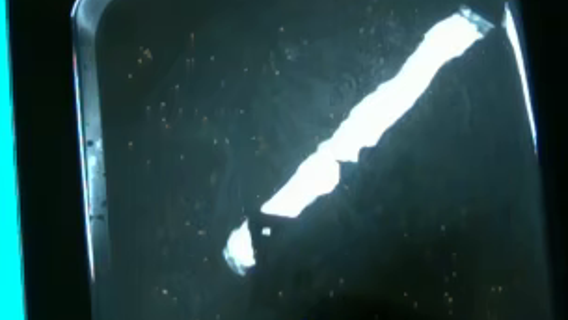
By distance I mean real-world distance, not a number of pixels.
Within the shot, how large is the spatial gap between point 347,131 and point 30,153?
117 mm

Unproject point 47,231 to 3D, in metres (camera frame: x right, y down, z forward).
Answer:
(-0.090, 0.027, 0.221)

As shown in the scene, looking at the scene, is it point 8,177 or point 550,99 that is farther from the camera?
point 8,177

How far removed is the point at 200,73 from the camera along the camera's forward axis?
0.765 feet

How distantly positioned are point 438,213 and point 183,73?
107 mm

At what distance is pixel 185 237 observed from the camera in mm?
234

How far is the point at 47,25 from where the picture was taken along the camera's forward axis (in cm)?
22.4

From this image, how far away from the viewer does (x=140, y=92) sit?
236 millimetres

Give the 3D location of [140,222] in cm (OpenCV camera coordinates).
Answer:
(-5.7, 2.5, 23.6)

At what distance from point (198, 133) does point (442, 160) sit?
0.090m

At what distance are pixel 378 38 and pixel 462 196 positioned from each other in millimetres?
63

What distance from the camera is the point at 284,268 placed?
228 mm

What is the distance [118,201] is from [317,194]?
0.259 ft

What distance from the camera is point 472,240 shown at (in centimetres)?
21.9

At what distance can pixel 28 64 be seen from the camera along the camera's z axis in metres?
0.214

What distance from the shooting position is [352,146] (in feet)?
0.738

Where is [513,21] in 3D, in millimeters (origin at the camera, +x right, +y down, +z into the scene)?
(78, -48, 217)

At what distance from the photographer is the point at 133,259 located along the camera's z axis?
236 mm

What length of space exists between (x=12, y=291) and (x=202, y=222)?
89mm
